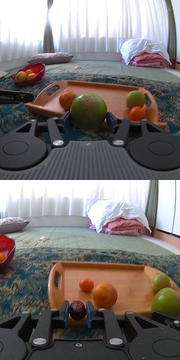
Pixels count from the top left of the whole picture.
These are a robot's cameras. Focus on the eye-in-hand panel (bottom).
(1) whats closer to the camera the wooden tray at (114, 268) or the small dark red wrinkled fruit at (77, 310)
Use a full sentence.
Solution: Of the wooden tray at (114, 268) and the small dark red wrinkled fruit at (77, 310), the camera is closer to the small dark red wrinkled fruit.
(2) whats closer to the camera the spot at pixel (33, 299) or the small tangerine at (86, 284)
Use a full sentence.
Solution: Of the spot at pixel (33, 299) and the small tangerine at (86, 284), the camera is closer to the spot at pixel (33, 299).
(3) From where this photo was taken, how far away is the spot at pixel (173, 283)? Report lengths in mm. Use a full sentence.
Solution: Seen from the camera, the spot at pixel (173, 283) lies at a depth of 345 millimeters.
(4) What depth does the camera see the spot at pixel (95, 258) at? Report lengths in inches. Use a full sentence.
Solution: The camera is separated from the spot at pixel (95, 258) by 22 inches.
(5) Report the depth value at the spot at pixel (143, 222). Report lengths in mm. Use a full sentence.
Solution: From where the picture was taken, the spot at pixel (143, 222) is about 1421 millimeters away.
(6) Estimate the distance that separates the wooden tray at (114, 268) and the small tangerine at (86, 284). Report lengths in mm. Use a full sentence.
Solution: The real-world distance between the wooden tray at (114, 268) and the small tangerine at (86, 284) is approximately 188 millimeters.
